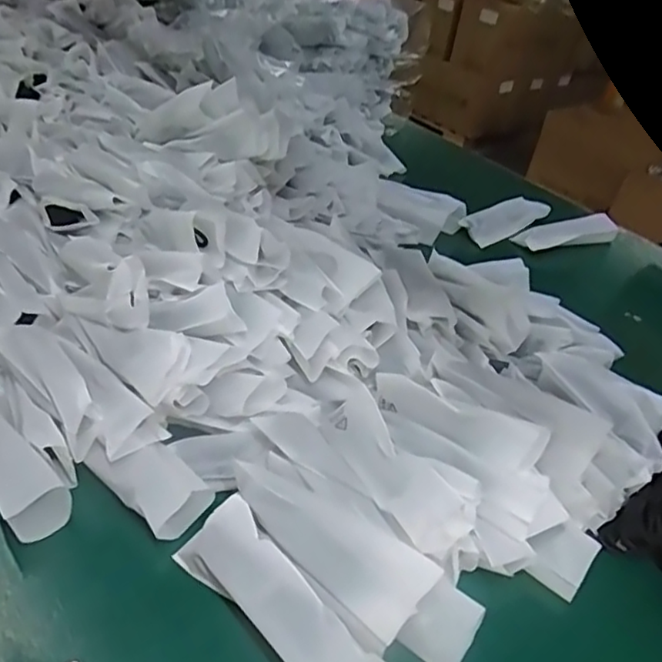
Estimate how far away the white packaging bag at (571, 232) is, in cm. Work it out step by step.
Opposite edges: (510, 239), (617, 226)
True span ~ 15.4 cm
Apparent span = sqrt((617 - 510)**2 + (239 - 226)**2) = 108 px
Focal length ~ 620 px
Depth = focal length * true span / apparent span = 620 * 15.4 / 108 = 88.4 cm
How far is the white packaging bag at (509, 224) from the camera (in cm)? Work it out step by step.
Opposite edges: (470, 238), (548, 205)
True span ~ 12.3 cm
Apparent span = sqrt((548 - 470)**2 + (238 - 205)**2) = 85 px
Depth = focal length * true span / apparent span = 620 * 12.3 / 85 = 89.7 cm
